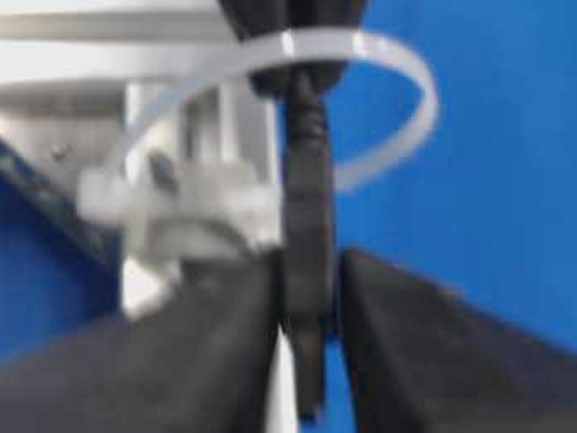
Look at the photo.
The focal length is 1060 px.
please estimate depth for pixel [94, 111]
In meters, please.
=> 0.216 meters
I'm trying to figure out if the plug seen at [308, 196] or pixel [474, 373] is closer to the camera. Which?
=> pixel [474, 373]
Does the gap between the lens and pixel [542, 15] exceed 0.35 meters? Write 1 for yes and 0 for no.
=> 0
